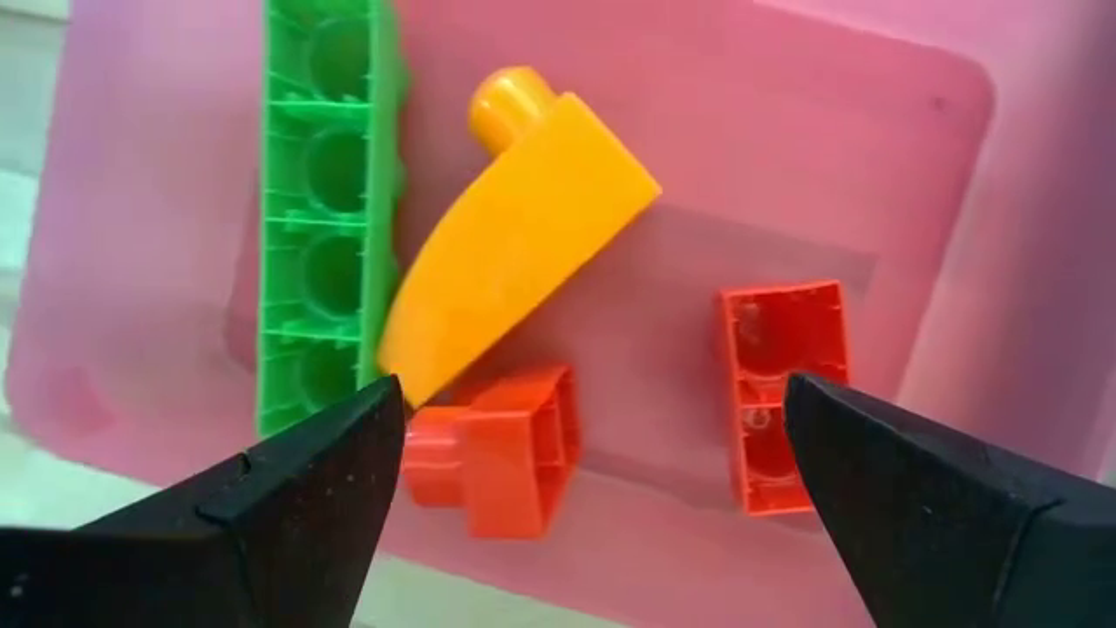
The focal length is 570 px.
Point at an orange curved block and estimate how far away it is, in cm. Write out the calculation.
Pixel: (564, 189)
Endpoints: (394, 301), (596, 116)
Span in pixels = √((596 - 394)² + (301 - 116)²) = 274 px
True span ≈ 7.7 cm
Depth = focal length × true span / span in pixels = 570 × 7.7 / 274 = 16.0 cm
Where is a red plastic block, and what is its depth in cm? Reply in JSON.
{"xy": [494, 447], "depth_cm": 13.4}
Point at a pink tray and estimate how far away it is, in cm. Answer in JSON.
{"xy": [799, 122], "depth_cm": 18.5}
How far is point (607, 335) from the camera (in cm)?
19.5
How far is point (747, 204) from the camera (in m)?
0.188
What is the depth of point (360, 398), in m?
0.093
